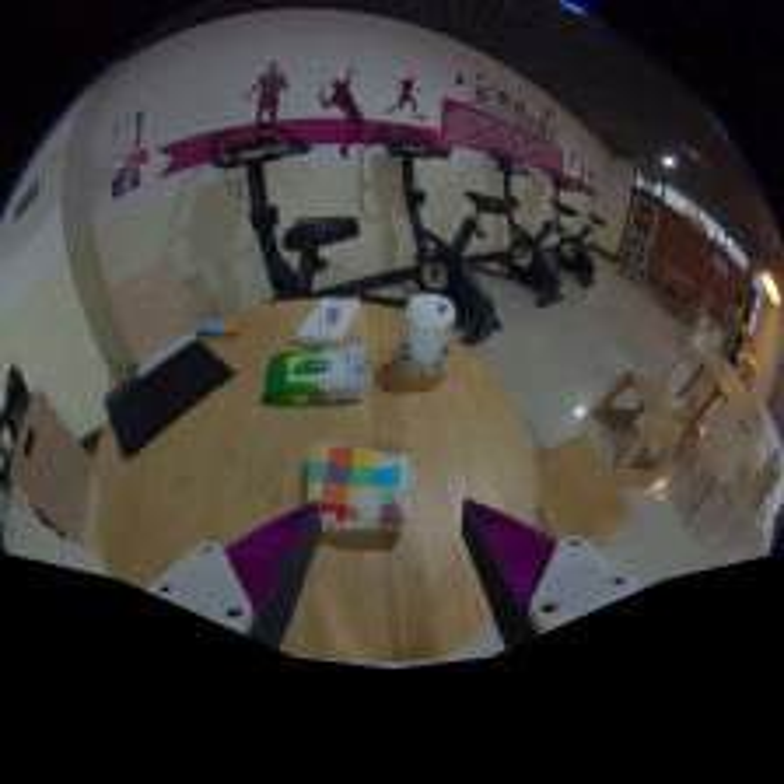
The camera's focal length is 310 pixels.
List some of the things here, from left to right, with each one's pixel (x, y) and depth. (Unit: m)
- black laptop: [141, 407]; 0.494 m
- blue and orange object: [208, 327]; 0.696 m
- white box: [327, 323]; 0.703 m
- green wet wipes pack: [334, 372]; 0.559 m
- colorful checkered tissue pack: [355, 484]; 0.387 m
- white paper cup: [428, 316]; 0.520 m
- black exercise bike: [526, 260]; 2.755 m
- wooden stool: [579, 491]; 0.805 m

